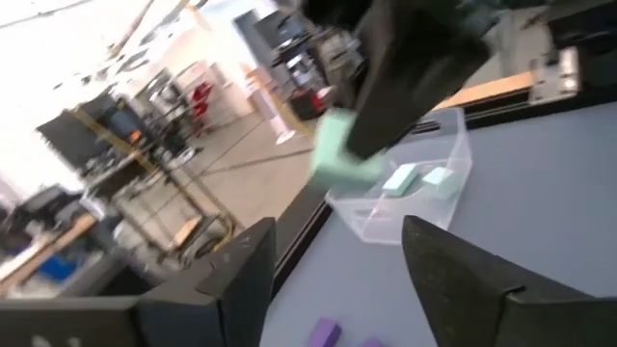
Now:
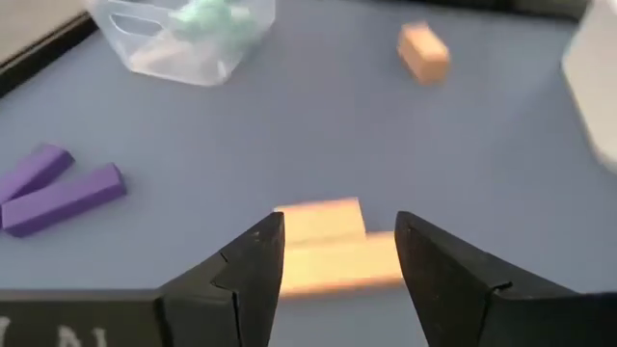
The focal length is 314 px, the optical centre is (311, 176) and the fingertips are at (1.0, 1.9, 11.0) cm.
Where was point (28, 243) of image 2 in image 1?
out of view
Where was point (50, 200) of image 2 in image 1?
out of view
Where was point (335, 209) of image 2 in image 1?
out of view
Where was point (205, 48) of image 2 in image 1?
[421, 210]
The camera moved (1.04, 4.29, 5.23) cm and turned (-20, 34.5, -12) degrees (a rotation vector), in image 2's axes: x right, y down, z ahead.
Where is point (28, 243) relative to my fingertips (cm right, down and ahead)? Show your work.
In image 1: out of view, so can't triangulate
Estimated depth ≈ 21.7 cm
Right of the camera ≈ -19.9 cm
Down from the camera ≈ 4.7 cm
From the fingertips = (right, down, depth) - fingertips = (-19.9, 4.7, 21.7) - (1.0, 1.9, 11.0) = (-20.9, 2.8, 10.7) cm
Between the fingers? no
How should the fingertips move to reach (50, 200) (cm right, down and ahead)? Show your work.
In image 1: out of view, so can't triangulate
Estimated depth ≈ 22.2 cm
Right of the camera ≈ -18.7 cm
Down from the camera ≈ 1.7 cm
From the fingertips = (right, down, depth) - fingertips = (-18.7, 1.7, 22.2) - (1.0, 1.9, 11.0) = (-19.7, -0.2, 11.2) cm
Between the fingers? no
